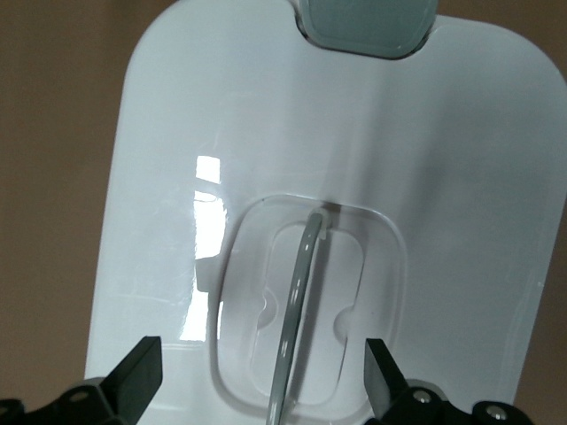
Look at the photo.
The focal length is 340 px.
range to the spot at pixel (x=428, y=344) = 0.198m
thin grey handle bar (x, y) = (x=299, y=292)
range the spot at pixel (x=414, y=308) to the spot at pixel (x=275, y=296) = 0.080m
